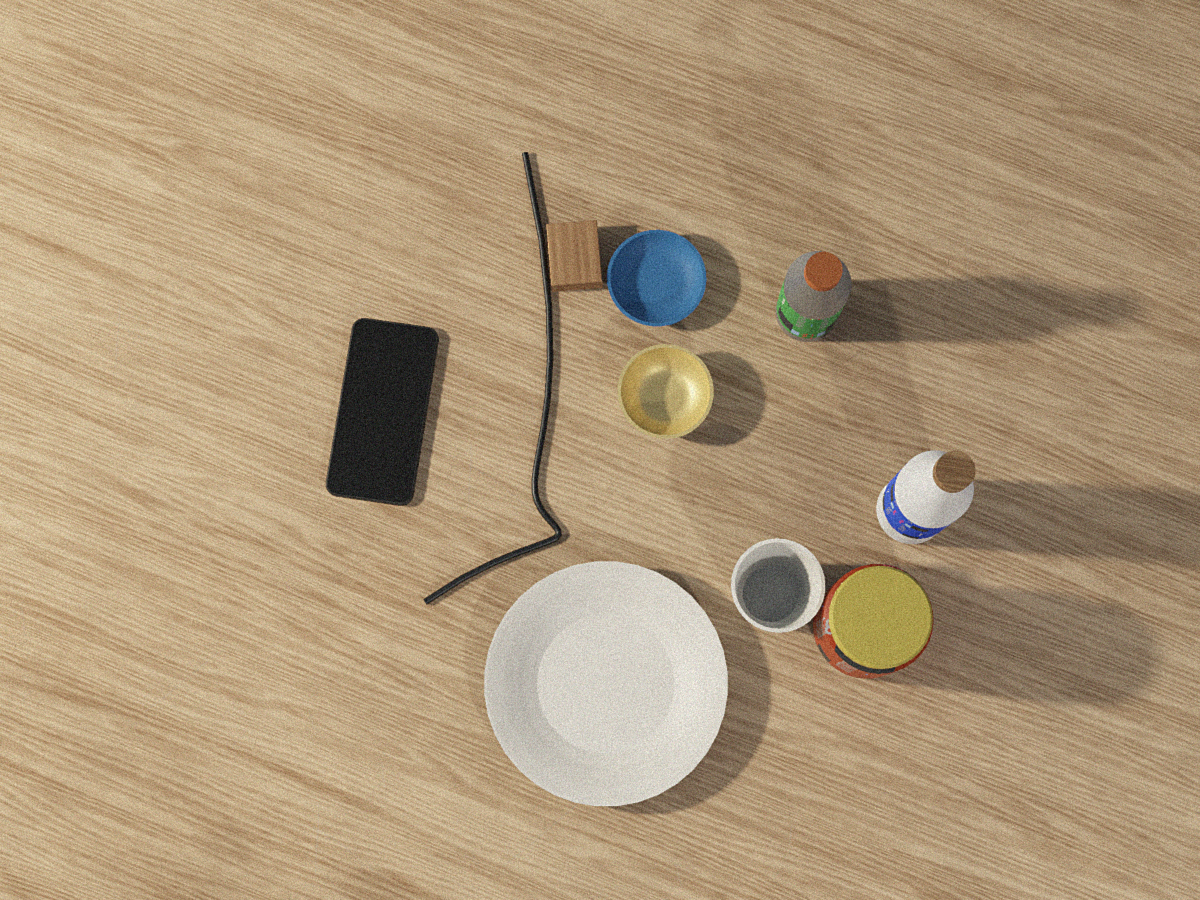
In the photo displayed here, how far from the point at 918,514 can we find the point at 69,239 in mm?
784

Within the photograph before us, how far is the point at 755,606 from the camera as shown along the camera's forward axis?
172.3 cm

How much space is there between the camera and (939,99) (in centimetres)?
179.8

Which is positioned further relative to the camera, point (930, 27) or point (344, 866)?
point (930, 27)

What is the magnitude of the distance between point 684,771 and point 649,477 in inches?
10.03

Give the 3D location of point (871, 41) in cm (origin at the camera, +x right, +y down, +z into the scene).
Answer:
(24.4, -36.7, 180.7)

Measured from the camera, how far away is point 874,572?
1.618 meters

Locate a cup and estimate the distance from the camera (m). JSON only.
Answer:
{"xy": [778, 585], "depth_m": 1.726}

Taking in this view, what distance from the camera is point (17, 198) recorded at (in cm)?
179.0

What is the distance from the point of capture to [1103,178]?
178.5 centimetres

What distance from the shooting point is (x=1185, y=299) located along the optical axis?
69.57 inches

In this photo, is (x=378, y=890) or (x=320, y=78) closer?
(x=378, y=890)

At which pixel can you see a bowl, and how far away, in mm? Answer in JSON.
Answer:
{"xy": [656, 278], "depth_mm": 1770}

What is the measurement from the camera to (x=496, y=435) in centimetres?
175.3

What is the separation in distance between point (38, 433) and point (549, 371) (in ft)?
1.475

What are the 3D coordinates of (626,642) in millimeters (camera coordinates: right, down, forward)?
(23, 165, 1719)

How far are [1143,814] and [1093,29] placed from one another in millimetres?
694

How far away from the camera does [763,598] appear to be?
172.4 cm
